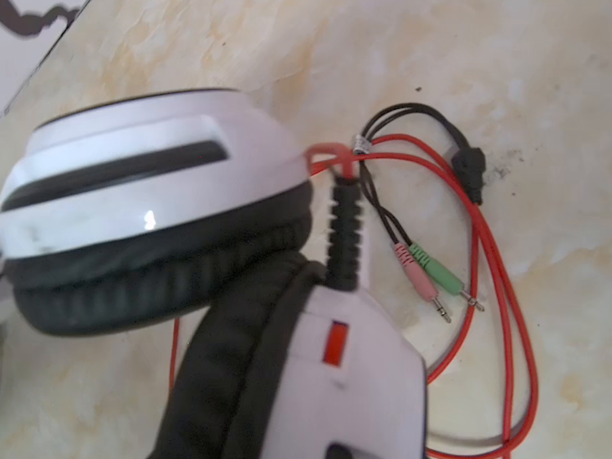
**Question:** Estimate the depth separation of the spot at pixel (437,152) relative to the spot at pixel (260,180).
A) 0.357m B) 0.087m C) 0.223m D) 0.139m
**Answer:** D) 0.139m

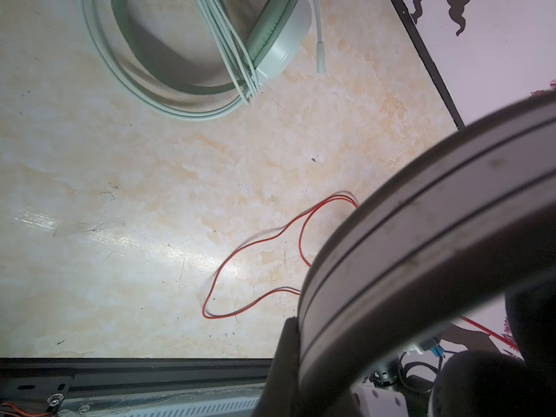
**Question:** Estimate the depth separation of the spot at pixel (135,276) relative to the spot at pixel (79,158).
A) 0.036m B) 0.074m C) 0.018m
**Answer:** B) 0.074m

